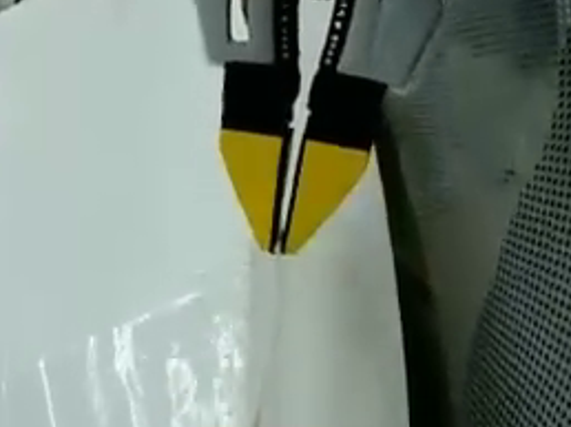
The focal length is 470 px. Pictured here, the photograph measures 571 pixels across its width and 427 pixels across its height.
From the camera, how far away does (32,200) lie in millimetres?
338

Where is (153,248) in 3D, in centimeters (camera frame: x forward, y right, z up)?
(27.3, -7.8, -2.1)

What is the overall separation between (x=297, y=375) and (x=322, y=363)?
12mm

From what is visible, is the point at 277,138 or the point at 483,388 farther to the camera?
the point at 483,388

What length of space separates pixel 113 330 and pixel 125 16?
408 millimetres

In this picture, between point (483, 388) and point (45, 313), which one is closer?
point (483, 388)

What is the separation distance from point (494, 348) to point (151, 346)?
0.17 metres

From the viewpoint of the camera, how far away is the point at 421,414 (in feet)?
0.63

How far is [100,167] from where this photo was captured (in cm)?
33.6

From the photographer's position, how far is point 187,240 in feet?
0.88

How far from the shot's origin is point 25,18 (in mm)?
651

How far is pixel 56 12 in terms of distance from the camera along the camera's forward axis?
24.00 inches

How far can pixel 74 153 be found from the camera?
35.7 cm

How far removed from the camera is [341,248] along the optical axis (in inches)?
9.42

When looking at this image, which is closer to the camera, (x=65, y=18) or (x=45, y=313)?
(x=45, y=313)

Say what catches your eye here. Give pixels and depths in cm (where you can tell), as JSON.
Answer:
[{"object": "clear resealable bag", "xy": [266, 350]}, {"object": "white bench", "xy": [12, 350], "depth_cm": 25.4}]

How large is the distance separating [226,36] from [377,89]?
50mm

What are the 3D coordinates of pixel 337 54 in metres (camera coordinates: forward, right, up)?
(0.139, 0.017, 0.049)
